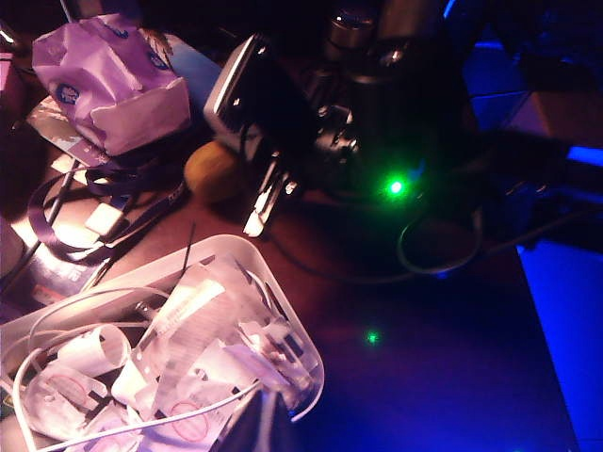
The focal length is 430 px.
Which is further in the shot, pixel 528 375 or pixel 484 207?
pixel 528 375

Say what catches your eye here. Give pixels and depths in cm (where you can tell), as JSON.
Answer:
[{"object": "box", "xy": [297, 330]}, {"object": "kiwi", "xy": [215, 171], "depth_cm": 41.9}]

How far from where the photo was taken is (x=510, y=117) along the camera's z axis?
0.613 m

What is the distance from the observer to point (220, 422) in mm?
285

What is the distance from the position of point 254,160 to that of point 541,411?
0.348 m

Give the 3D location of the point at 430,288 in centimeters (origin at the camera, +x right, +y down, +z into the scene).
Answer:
(12.5, 6.4, 44.5)

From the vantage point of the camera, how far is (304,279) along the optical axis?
0.429 m

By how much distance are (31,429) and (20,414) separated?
1.3cm

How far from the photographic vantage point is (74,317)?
1.050ft

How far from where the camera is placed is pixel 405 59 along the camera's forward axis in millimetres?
270

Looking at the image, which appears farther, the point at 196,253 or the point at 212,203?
the point at 212,203

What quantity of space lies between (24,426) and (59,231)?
203 mm

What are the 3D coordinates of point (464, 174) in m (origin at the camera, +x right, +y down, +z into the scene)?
(0.103, -0.035, 0.285)

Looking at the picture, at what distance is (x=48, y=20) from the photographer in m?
0.544

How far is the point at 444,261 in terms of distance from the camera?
0.463 m

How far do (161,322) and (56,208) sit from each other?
8.14 inches

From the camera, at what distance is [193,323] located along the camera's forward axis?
0.981ft
